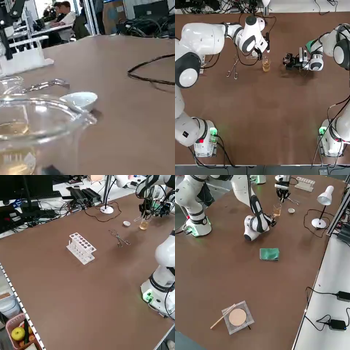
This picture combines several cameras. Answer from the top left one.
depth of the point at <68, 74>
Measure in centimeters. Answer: Depth: 73.3 cm.
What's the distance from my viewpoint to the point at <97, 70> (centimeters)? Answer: Maybe 70.2 cm.
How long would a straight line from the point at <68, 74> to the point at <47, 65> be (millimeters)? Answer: I get 224 mm.
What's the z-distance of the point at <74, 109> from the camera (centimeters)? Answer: Approximately 13.7 cm.
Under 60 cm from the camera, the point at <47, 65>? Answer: No
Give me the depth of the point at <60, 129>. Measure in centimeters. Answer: It's 10.9 cm away.
